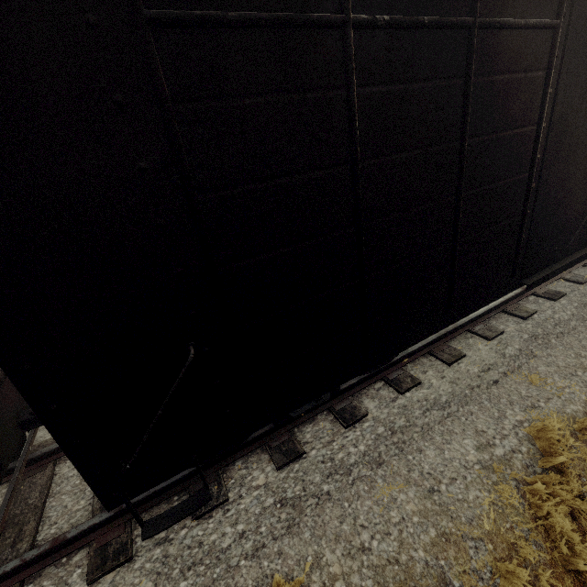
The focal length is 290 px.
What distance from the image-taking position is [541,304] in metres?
5.88

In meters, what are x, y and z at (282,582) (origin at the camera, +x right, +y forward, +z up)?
(-0.10, 2.61, -2.57)

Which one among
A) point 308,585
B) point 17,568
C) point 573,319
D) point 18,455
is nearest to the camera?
point 308,585

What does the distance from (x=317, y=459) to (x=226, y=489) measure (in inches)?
45.1

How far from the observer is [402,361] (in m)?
4.89

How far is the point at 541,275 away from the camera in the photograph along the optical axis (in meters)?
4.36

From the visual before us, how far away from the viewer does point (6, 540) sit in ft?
10.9

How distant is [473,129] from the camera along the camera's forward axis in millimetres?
2908

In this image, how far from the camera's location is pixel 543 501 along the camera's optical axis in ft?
10.2

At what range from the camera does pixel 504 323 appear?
5516 millimetres

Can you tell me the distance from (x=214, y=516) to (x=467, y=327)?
500cm

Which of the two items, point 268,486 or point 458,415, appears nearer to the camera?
point 268,486

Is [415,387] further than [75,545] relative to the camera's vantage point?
Yes

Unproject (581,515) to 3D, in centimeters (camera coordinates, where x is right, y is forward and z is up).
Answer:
(312, 317, -239)

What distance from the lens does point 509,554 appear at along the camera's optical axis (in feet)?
9.48

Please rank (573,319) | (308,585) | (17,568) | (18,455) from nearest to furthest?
(308,585)
(17,568)
(18,455)
(573,319)

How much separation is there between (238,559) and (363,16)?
190 inches

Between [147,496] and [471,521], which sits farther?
[147,496]

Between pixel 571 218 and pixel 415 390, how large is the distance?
137 inches

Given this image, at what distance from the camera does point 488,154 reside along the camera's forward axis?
3125 millimetres

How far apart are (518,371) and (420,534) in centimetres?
306

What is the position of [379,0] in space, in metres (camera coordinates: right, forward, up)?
(0.61, 2.07, 2.07)

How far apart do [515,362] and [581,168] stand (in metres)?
2.97
